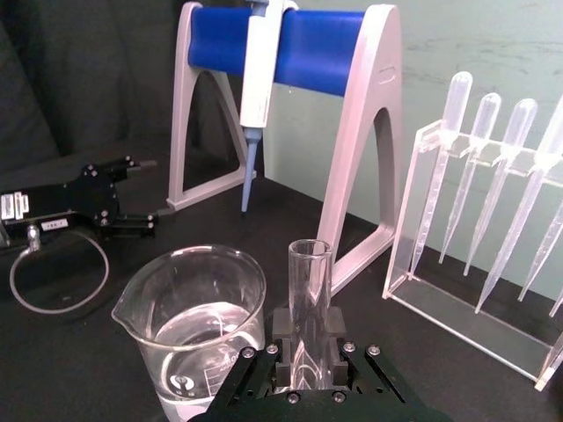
Q1. I'm wondering how far the point at [112, 153] is from the point at [229, 120]. Use cm.
A1. ~30.1 cm

Q2. I'm wondering how far the point at [221, 350] is from the point at [90, 226]. Use cm.
A2. ~22.1 cm

Q3. I'm wondering how far the point at [72, 44] is from the point at [85, 61]. Use cm.
A3. ~3.5 cm

Q4. Which has the larger distance to the camera, the point at [221, 350] or the point at [90, 226]?
A4. the point at [90, 226]

Q5. Are the camera and the point at [72, 44] separated by more than 100 cm? Return a boolean.
A5. false

Q6. Give the depth of the point at [229, 120] relative to the camera. Use cm.
A6. ~57.3 cm

Q7. Camera-to-point at [85, 61] range? Use cm.
A7. ~66.7 cm

Q8. What's the camera's distance to the point at [492, 363]? Use cm.
A8. ~30.6 cm

